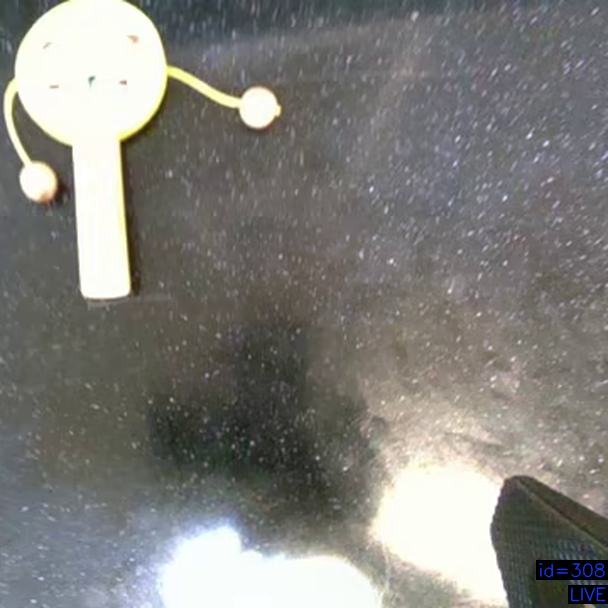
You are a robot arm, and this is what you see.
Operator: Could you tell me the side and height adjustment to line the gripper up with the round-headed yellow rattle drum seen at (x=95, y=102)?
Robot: left: 4.5 centimetres / up: 4.9 centimetres
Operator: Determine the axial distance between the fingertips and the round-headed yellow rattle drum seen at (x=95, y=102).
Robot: 11.0 centimetres
